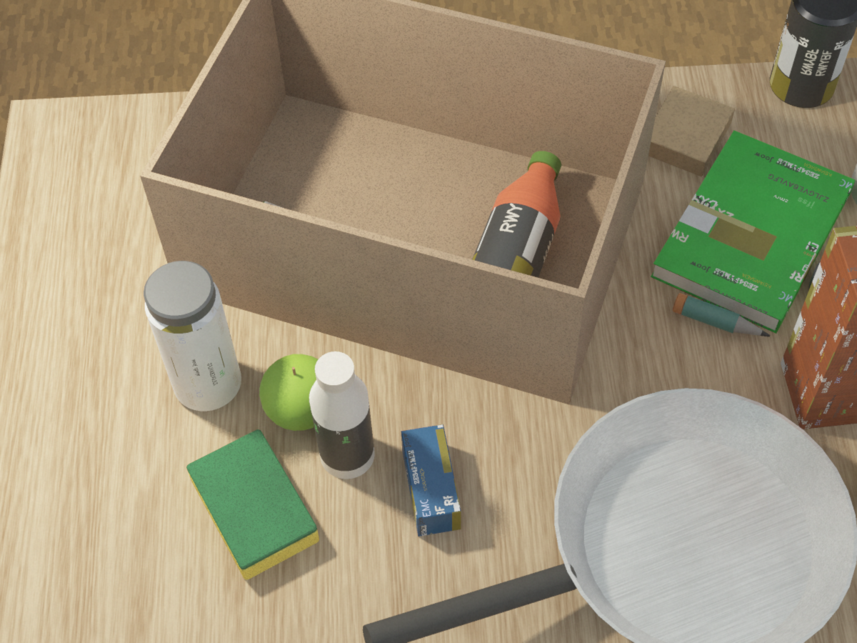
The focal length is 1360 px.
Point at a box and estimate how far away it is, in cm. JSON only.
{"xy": [430, 480], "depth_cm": 111.5}
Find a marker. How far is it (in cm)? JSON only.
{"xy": [715, 316], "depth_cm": 121.9}
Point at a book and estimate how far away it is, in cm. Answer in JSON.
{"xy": [753, 230], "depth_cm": 126.3}
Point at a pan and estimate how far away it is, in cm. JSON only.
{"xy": [685, 529], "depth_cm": 112.3}
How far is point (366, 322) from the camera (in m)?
1.195
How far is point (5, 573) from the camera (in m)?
1.118
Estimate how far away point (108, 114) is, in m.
1.383
